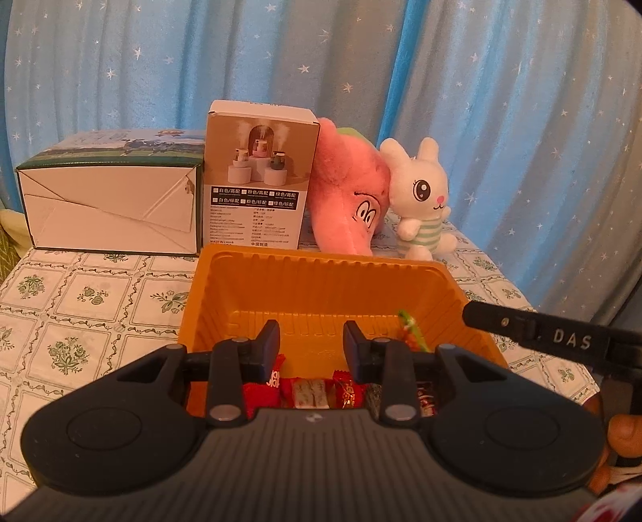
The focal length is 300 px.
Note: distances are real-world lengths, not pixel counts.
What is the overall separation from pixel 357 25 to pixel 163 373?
58.7 centimetres

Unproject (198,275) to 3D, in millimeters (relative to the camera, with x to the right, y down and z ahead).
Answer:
(-100, 19, 248)

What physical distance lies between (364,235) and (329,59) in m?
0.375

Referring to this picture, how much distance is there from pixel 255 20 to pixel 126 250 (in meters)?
0.502

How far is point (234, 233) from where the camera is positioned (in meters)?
0.390

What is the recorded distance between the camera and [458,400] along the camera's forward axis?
6.0 cm

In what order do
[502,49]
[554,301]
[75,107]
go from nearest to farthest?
[502,49] < [75,107] < [554,301]

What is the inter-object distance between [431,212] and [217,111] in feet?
1.034

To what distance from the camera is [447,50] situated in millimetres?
449

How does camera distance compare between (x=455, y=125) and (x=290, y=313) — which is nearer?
(x=290, y=313)

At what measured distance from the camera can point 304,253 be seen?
0.998 feet

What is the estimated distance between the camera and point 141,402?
0.057 meters

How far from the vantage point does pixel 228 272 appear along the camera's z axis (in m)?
0.289

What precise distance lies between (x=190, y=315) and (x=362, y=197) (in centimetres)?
28.6

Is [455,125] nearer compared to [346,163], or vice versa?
[346,163]

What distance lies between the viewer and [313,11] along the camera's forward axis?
17.93 inches

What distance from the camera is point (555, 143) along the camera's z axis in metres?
0.551

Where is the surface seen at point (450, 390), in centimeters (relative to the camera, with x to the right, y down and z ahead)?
(3.7, 3.7, 6.9)

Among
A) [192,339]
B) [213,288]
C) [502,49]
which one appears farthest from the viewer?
[502,49]

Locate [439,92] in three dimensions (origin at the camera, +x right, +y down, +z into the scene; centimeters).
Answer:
(25.4, -32.5, 50.2)

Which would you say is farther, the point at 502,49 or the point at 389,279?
the point at 502,49

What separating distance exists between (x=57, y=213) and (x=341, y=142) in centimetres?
39.5

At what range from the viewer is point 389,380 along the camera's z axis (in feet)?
0.245
